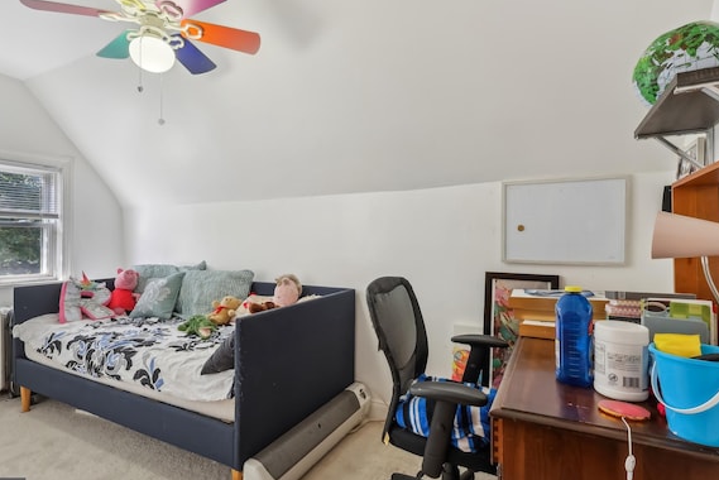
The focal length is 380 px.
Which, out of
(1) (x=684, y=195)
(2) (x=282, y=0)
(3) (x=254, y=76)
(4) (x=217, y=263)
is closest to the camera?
(1) (x=684, y=195)

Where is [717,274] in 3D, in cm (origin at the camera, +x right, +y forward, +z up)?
(109, 121, -11)

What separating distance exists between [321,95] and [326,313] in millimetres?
1265

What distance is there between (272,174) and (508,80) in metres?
1.68

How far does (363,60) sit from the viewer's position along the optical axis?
1921 millimetres

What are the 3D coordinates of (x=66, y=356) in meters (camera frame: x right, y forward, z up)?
(-1.82, 2.27, -0.72)

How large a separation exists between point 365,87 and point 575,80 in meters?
0.98

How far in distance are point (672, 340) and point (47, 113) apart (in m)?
4.33

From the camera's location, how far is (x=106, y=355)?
2.10m

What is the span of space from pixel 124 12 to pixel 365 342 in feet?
7.26

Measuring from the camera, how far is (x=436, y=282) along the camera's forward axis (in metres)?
2.37

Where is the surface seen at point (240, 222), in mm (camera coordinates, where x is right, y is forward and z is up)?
(-995, 3112, 142)

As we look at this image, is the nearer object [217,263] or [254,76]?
[254,76]

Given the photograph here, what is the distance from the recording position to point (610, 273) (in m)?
1.96

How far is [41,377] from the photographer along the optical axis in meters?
2.40

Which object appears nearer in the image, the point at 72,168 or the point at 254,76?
the point at 254,76

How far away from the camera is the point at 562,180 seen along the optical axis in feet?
6.70

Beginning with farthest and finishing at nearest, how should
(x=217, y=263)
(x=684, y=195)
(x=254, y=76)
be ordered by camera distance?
1. (x=217, y=263)
2. (x=254, y=76)
3. (x=684, y=195)

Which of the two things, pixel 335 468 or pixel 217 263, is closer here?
pixel 335 468

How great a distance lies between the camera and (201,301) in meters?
2.88

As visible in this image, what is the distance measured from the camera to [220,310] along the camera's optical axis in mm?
2629

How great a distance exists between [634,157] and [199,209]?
3.14 m

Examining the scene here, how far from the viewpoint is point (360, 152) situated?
2377 mm
